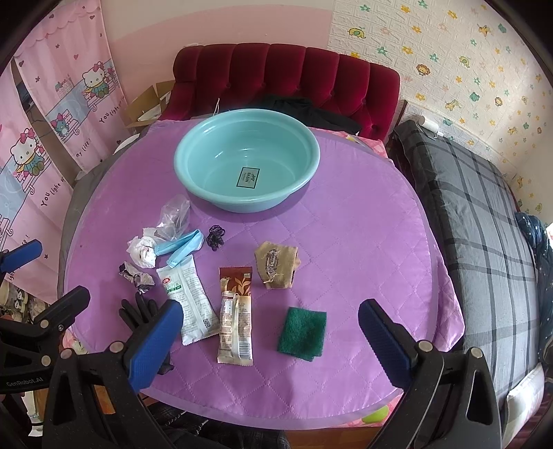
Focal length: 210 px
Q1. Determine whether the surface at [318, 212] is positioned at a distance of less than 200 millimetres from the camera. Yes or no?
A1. no

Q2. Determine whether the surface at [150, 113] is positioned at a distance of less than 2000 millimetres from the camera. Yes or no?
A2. yes

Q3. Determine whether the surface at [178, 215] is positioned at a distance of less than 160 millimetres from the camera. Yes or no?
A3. no

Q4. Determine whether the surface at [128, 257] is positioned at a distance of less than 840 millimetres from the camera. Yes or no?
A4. yes

